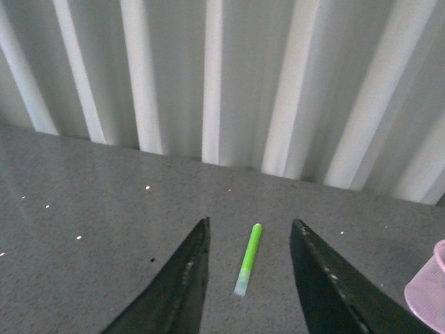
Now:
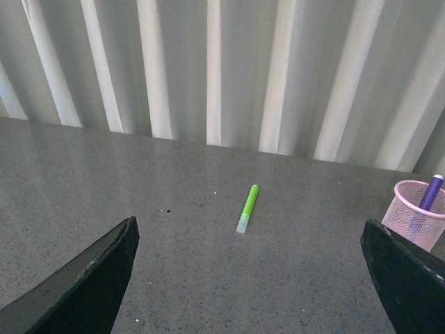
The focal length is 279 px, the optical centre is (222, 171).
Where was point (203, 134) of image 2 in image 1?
[198, 150]
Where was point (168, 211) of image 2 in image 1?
[152, 260]
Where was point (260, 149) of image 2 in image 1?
[263, 171]
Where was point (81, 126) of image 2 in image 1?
[57, 134]
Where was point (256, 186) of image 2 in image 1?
[258, 225]
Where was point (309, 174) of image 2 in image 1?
[320, 206]
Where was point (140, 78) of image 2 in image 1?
[125, 82]
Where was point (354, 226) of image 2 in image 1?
[377, 285]
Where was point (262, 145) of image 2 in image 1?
[266, 166]
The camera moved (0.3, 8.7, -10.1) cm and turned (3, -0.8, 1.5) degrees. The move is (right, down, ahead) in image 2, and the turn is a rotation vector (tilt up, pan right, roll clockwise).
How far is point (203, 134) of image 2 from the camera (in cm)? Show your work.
Match in image 1: (198, 150)
Lens distortion: small
Without the rotation = (198, 150) rotated by (-3, 0.8, -1.5) degrees = (202, 165)
Shift in y = 165 − 134 = 31 px
Pixels from centre = 165 − 171 = -6 px
Depth = (focal length × move down − pixels from centre × move ahead) / shift = (279 × 8.7 − (-6) × (-10.1)) / 31 = (2427.3 − 60.6) / 31 = 2366.7 / 31 = 76.3 cm
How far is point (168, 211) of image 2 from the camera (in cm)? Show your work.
Match in image 1: (152, 260)
Lens distortion: small
Without the rotation = (152, 260) rotated by (-3, 0.8, -1.5) degrees = (157, 278)
Shift in y = 278 − 211 = 67 px
Pixels from centre = 278 − 171 = 107 px
Depth = (focal length × move down − pixels from centre × move ahead) / shift = (279 × 8.7 − 107 × (-10.1)) / 67 = (2427.3 − (-1080.7)) / 67 = 3508 / 67 = 52.4 cm
